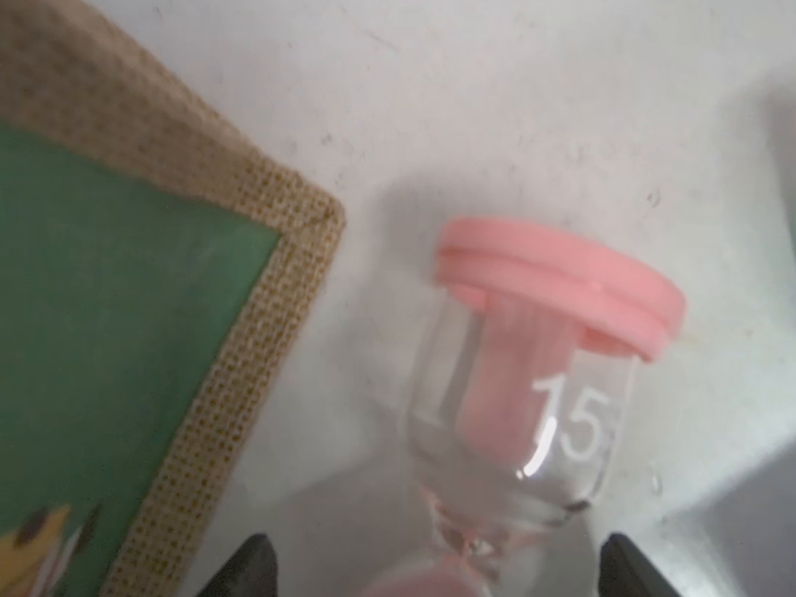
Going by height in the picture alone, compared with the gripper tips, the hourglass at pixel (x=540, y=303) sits higher.
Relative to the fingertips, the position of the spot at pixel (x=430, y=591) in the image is lower.
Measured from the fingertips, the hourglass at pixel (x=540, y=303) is 0.051 metres away.
